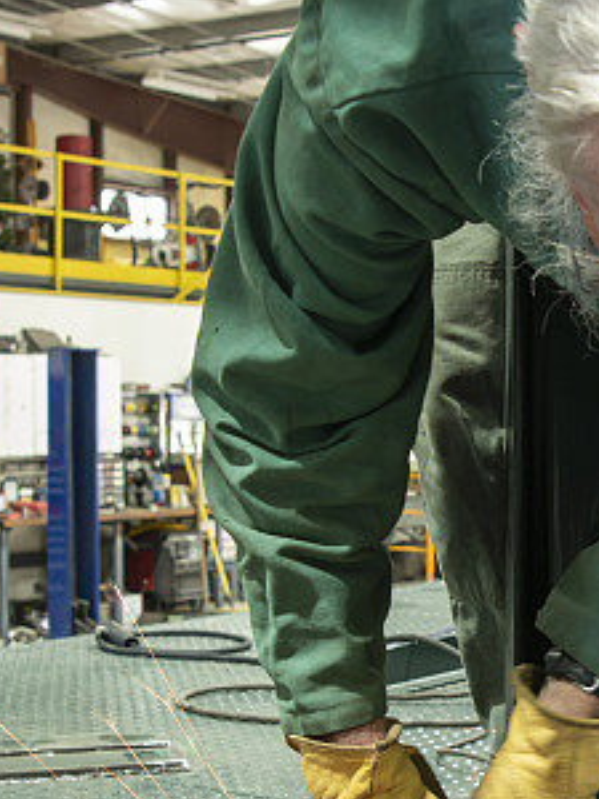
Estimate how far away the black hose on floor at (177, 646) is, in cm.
382.1
